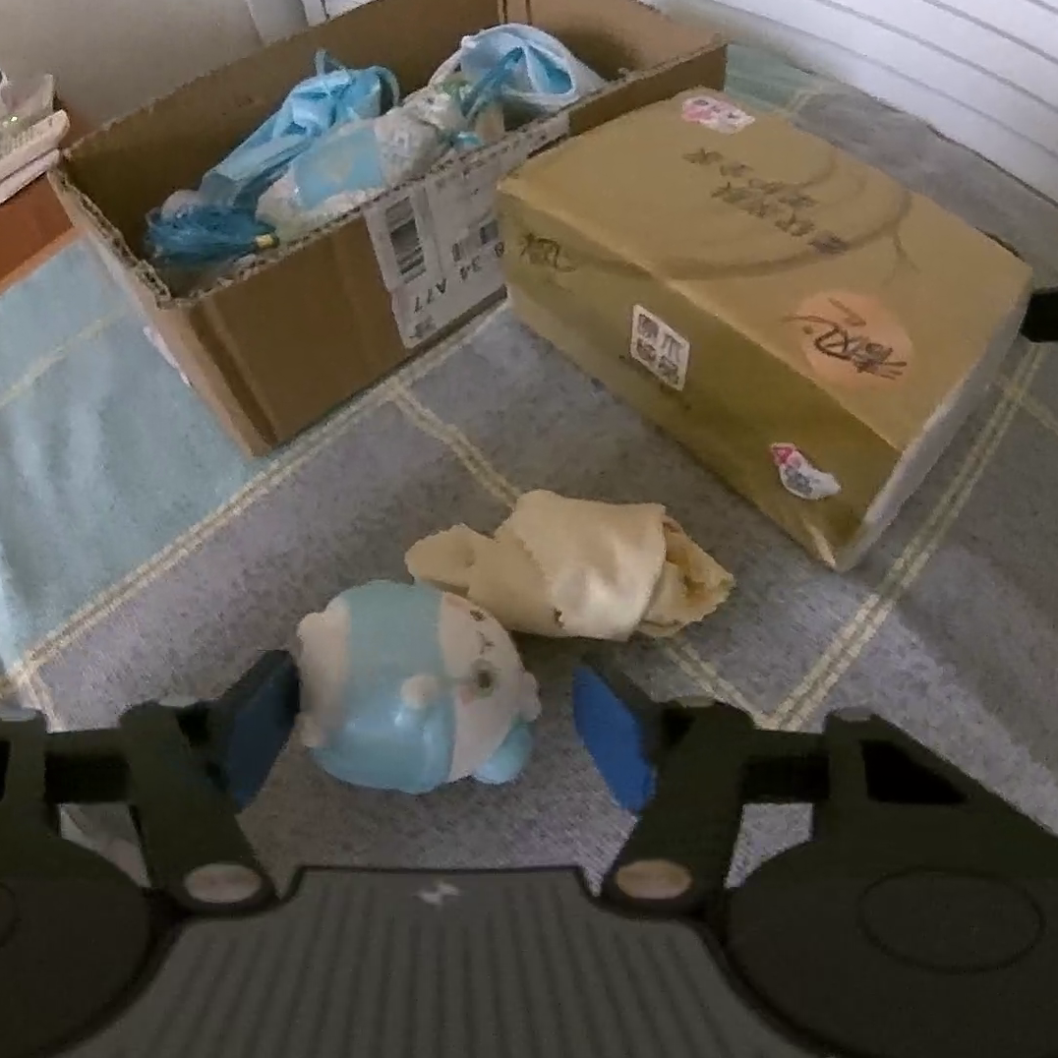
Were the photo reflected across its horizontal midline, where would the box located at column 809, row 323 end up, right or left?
Right
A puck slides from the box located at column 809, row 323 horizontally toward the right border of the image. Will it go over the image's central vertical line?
No
